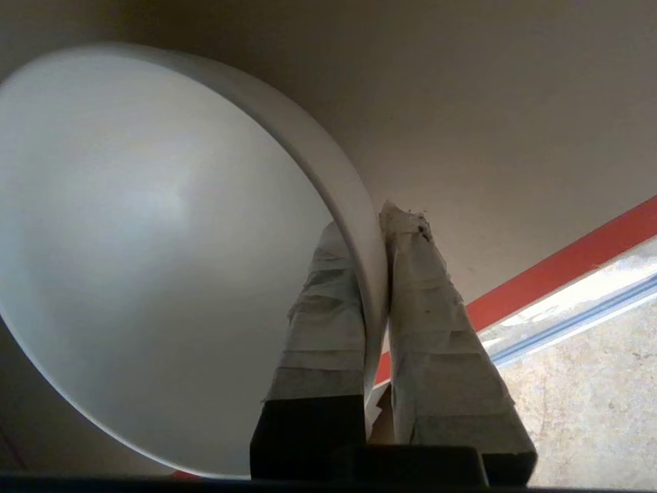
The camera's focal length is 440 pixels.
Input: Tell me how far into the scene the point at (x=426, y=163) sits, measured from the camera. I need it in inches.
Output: Around 6.0 in.
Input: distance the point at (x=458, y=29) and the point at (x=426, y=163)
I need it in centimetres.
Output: It's about 4.4 cm.
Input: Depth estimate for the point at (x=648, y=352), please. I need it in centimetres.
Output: I'd say 56.0 cm.
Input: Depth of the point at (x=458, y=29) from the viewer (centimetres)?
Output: Close to 13.8 cm.
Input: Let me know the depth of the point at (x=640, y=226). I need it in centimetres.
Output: The depth is 11.5 cm.
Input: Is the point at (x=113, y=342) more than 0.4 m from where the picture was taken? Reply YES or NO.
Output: NO.
